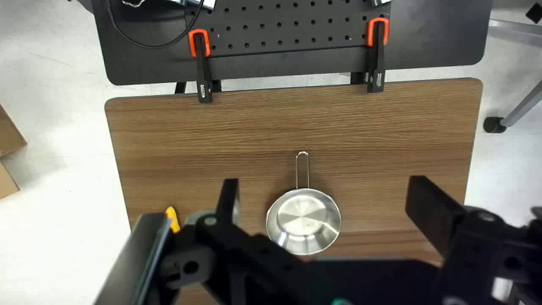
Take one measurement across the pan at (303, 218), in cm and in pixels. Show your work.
Actual size ≈ 12.2 cm
Edges: (283, 194), (341, 224)
Size in pixels = √((341 − 283)² + (224 − 194)²) = 65 px
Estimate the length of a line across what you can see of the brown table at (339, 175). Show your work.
Actual size ≈ 62.6 cm
Edges: (122, 188), (469, 168)
Size in pixels = √((469 − 122)² + (188 − 168)²) = 348 px
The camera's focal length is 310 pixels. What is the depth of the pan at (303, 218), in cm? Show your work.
Distance = focal length × actual size / size in pixels = 310 × 12.2 / 65 = 58.2 cm
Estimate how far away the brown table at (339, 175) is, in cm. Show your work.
Distance = focal length × actual size / size in pixels = 310 × 62.6 / 348 = 55.8 cm
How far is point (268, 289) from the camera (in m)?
0.079
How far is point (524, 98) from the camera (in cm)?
116.1
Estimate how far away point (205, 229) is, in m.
0.110
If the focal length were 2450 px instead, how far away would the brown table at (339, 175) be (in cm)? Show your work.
Distance = focal length × actual size / size in pixels = 2450 × 62.6 / 348 = 440.7 cm
